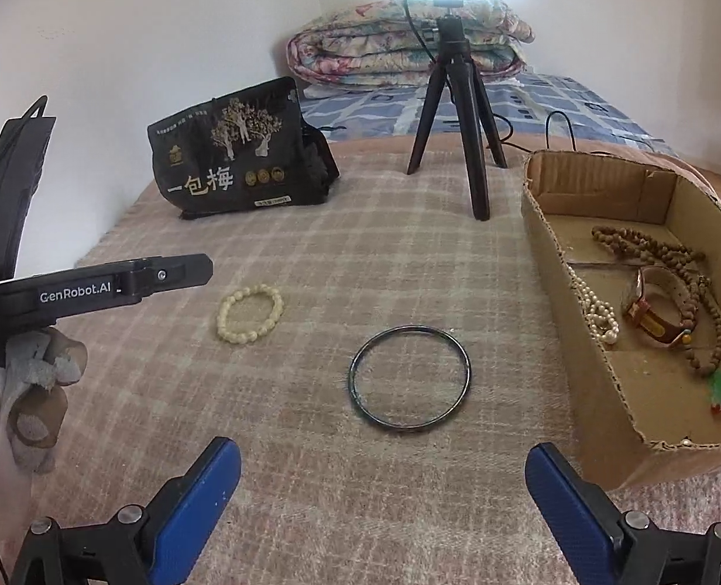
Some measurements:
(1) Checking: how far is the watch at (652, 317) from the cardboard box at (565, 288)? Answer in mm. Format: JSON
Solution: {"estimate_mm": 77}
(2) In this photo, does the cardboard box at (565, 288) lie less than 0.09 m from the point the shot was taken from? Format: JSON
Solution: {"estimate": false}
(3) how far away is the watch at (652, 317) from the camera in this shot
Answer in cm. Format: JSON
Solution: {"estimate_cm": 16.5}
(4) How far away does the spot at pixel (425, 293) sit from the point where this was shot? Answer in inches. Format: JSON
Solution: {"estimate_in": 9.8}
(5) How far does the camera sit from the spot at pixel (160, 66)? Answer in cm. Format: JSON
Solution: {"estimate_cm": 57.5}
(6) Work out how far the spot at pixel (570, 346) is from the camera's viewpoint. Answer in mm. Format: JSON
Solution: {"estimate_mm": 161}
